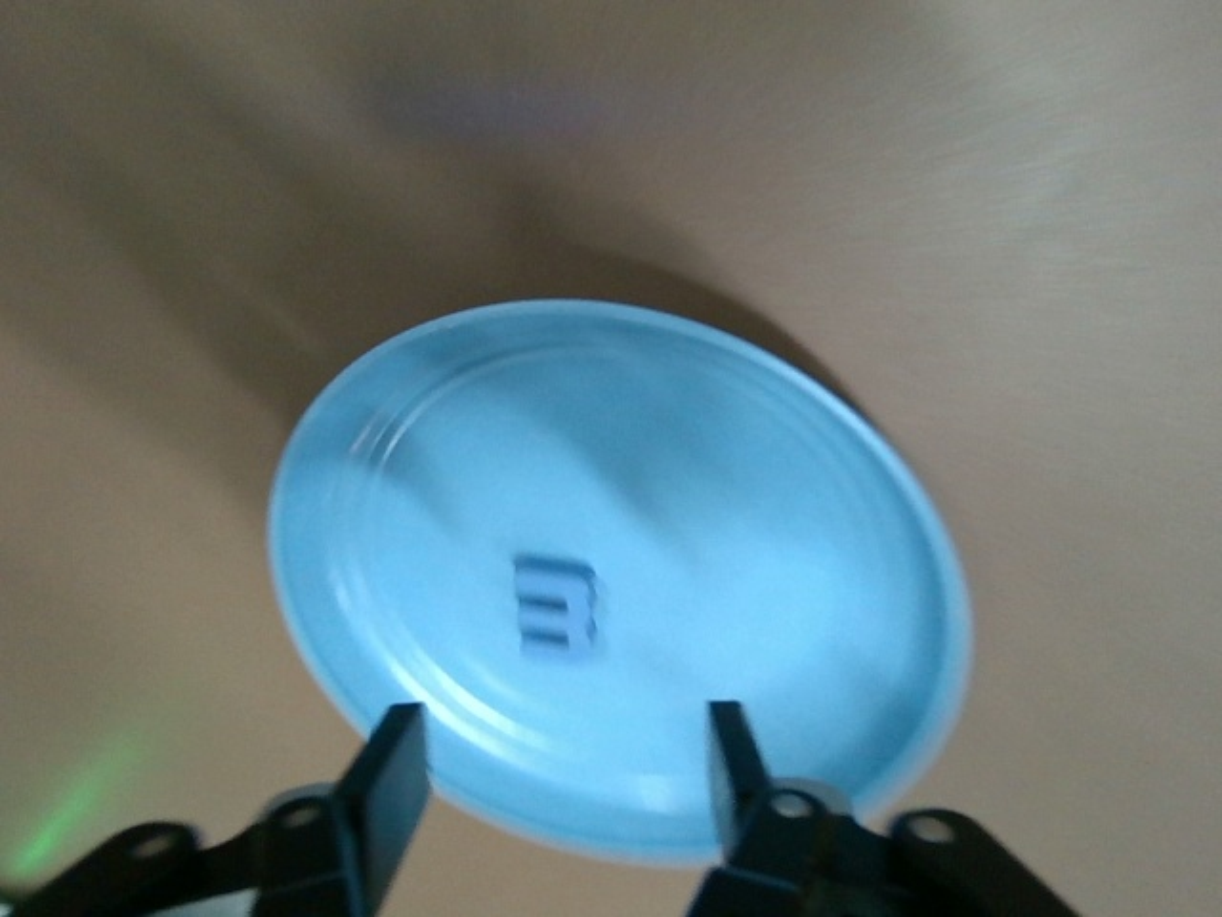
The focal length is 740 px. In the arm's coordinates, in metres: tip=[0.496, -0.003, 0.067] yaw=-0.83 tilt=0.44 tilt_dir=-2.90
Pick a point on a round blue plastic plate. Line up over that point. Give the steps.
Round blue plastic plate: pixel (569, 524)
Spot straight below the gripper: (623, 561)
Error right in the image ≈ -0.016 m
Error up in the image ≈ 0.012 m
Image right, in the arm's axes = (cos(yaw), sin(yaw)) = (cos(-0.83), sin(-0.83)) = (0.675, -0.738)
Image up, in the arm's axes = (-sin(yaw), cos(yaw)) = (0.738, 0.675)
Move = error right × image right + error up × image up = -0.016 × (0.675, -0.738) + 0.012 × (0.738, 0.675) = (-0.002, 0.020) m
Goal = tip + move = (0.496, -0.003) + (-0.002, 0.020) = (0.494, 0.017) m
Distance to move = √((-0.002)² + 0.020²) = 0.02010 m
Lined up to begin with (within 0.02 m)? 0.02010 ≥ 0.02, so no
